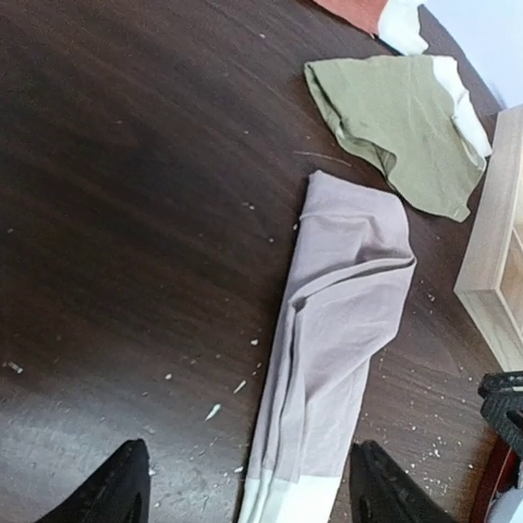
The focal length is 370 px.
Toward the olive-green cloth at column 386, row 108, the pink cloth at column 352, row 266 must move in the image in this vertical direction: up.
The correct sideways move for the gripper to avoid the pink cloth at column 352, row 266 is to the left.
to get centred horizontally in the frame, the olive-green cloth at column 386, row 108 needs to go left.
